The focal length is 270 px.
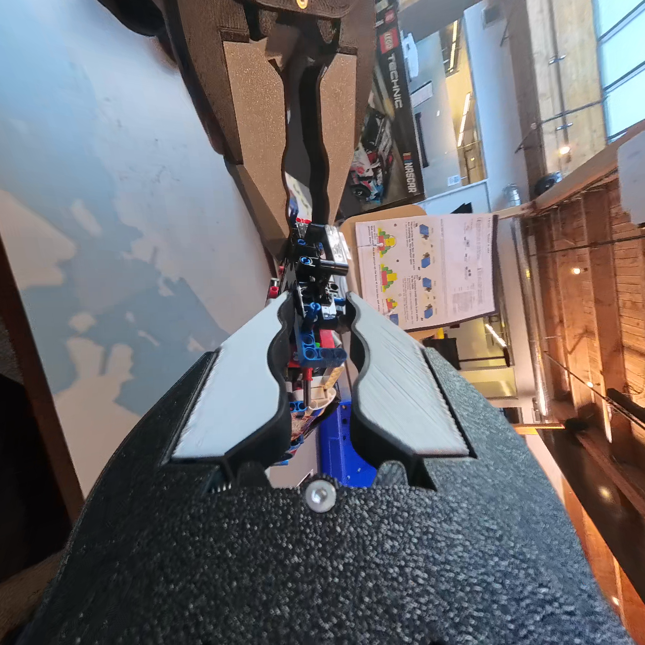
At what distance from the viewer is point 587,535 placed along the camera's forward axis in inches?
193.07

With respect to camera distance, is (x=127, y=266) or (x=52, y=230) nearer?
(x=52, y=230)

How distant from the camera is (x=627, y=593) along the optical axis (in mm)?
4207

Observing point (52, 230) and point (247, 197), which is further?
point (52, 230)

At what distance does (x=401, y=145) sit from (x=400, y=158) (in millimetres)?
27

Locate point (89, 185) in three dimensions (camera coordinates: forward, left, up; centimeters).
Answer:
(23.3, 20.1, 11.8)

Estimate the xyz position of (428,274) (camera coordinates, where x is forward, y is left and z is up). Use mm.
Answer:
(700, -273, 123)

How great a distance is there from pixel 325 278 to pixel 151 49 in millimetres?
387

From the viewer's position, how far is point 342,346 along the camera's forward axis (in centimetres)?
74.5

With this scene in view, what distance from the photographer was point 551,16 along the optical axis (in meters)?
4.810

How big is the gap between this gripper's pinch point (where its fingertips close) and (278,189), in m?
0.061

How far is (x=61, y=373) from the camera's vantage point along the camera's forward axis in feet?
0.651

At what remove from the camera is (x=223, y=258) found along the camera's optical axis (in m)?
0.369

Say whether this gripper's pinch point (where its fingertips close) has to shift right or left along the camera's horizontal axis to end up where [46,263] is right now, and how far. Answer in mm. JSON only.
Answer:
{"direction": "left", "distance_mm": 203}

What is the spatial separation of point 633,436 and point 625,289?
2455 millimetres

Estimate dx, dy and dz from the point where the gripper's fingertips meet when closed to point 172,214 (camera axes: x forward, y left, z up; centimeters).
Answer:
(15.1, 16.9, 10.7)

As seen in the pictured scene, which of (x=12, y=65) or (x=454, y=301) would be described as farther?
(x=454, y=301)

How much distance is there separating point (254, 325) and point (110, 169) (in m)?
0.263

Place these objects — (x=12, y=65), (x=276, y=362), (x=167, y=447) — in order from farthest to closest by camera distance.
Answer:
(x=12, y=65) > (x=276, y=362) > (x=167, y=447)

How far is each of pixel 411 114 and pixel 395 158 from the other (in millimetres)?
94

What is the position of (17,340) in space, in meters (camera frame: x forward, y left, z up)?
(0.186, 0.210, -0.012)

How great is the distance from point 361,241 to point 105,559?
0.671 m

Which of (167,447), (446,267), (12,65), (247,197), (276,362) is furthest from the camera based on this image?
(446,267)

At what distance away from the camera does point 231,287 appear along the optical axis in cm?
37.6

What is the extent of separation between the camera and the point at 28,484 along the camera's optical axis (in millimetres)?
231

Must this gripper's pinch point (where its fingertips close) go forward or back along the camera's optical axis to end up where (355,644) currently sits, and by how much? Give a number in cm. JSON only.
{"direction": "back", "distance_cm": 11.6}

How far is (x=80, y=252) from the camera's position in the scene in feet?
0.723
